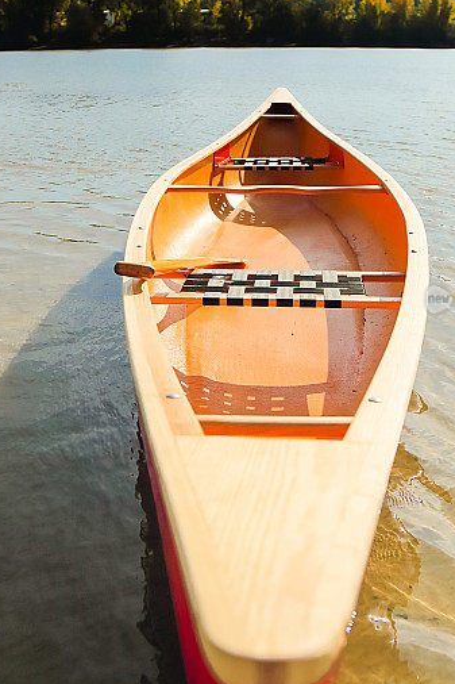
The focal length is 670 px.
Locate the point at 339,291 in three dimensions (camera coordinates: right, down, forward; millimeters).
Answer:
(496, -225, 2903)

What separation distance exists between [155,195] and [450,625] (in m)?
3.06

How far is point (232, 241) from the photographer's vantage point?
5322 millimetres

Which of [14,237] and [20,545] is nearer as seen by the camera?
[20,545]

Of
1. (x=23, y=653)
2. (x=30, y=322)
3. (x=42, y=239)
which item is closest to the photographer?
(x=23, y=653)

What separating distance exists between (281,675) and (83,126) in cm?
1476

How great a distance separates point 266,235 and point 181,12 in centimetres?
7160

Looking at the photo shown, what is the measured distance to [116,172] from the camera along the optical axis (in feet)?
32.6

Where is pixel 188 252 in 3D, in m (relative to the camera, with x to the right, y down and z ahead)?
(-0.28, -0.66, 4.90)

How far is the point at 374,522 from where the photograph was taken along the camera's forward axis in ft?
4.73

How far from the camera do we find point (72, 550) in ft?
8.98

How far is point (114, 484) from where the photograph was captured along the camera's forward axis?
3.11 m

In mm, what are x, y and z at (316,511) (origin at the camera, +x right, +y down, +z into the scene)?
(196, 367, 1466)

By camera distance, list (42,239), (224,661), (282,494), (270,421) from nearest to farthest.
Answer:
(224,661) → (282,494) → (270,421) → (42,239)

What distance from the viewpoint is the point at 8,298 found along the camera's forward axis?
528cm

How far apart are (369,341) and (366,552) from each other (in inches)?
82.5

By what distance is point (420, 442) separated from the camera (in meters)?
3.35

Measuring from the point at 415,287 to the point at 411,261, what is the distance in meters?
0.41

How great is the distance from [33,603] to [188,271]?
5.12 ft

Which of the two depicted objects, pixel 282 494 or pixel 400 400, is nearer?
pixel 282 494

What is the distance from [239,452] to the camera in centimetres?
166

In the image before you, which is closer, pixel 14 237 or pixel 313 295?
pixel 313 295

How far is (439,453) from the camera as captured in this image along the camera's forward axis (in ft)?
10.7
